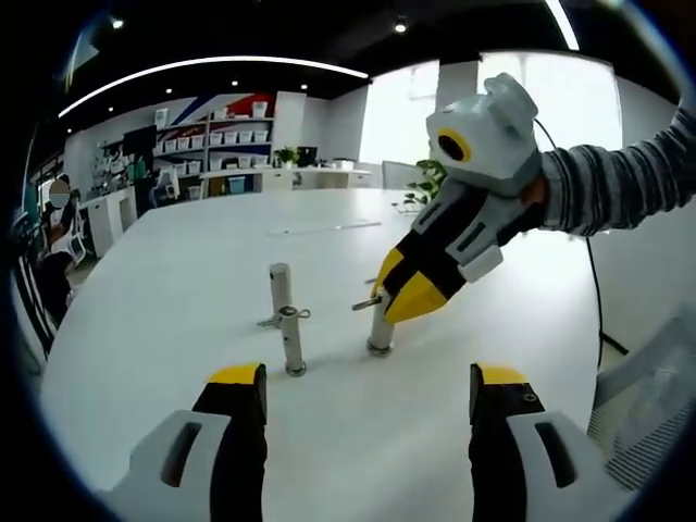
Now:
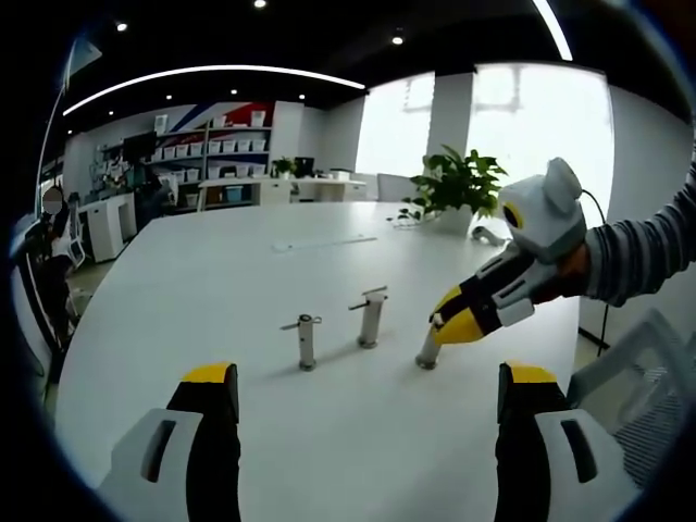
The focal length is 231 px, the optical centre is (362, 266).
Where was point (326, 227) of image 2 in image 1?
[327, 213]
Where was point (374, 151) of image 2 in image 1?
[379, 140]
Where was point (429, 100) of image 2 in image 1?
[433, 89]
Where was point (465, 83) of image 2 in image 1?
[471, 71]
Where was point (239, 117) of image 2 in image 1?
[241, 109]
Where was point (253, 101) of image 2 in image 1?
[255, 92]
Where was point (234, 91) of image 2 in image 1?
[235, 83]
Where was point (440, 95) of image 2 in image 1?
[445, 83]
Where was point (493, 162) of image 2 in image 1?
hidden
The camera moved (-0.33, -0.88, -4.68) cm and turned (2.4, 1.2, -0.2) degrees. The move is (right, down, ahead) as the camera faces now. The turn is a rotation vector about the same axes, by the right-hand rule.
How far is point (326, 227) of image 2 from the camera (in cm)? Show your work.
Match in image 1: (327, 213)
Lens distortion: small
With the camera's turn undone = (327, 213) rotated by (-2.4, -1.2, 0.2) degrees = (323, 223)
Shift in y = 223 - 227 = -4 px, too small to triangulate
Depth by eye ≈ 71.7 cm
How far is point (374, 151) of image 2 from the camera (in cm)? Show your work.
Match in image 1: (379, 140)
Lens distortion: too large to triangulate
Depth by eye ≈ 385.3 cm
